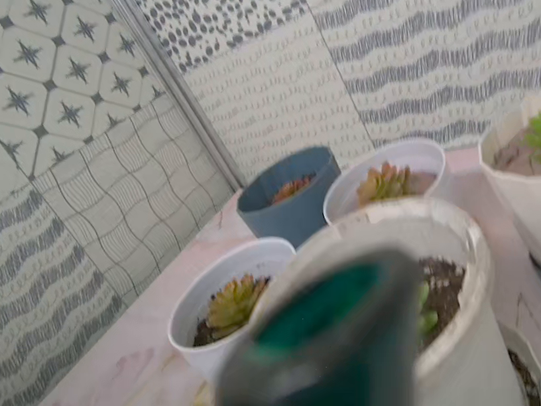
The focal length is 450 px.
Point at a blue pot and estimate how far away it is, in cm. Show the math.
Location: (291, 221)
Opposite edges: (252, 232), (336, 163)
Size in pixels = √((336 − 252)² + (232 − 163)²) = 109 px
Real size ≈ 12.3 cm
Distance from the camera = focal length × real size / size in pixels = 450 × 12.3 / 109 = 50.8 cm
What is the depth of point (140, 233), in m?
0.87
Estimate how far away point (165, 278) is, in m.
0.81
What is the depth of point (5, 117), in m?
0.72
